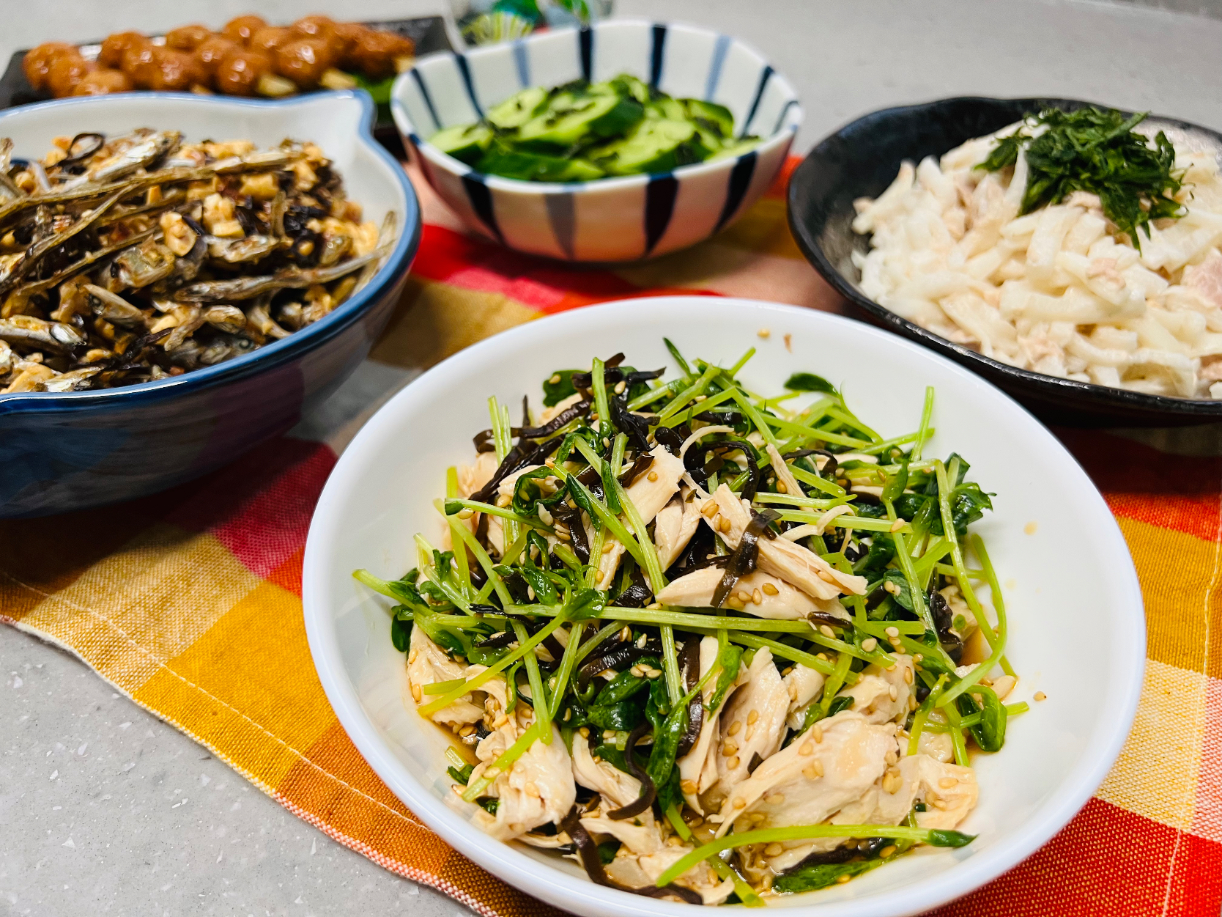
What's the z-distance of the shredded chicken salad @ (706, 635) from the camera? About 0.220 m from the camera.
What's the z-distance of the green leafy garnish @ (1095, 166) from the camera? About 0.316 m from the camera.
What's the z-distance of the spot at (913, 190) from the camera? About 0.352 m from the camera.
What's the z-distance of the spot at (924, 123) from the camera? About 0.366 m from the camera.
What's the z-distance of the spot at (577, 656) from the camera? About 0.220 m from the camera.
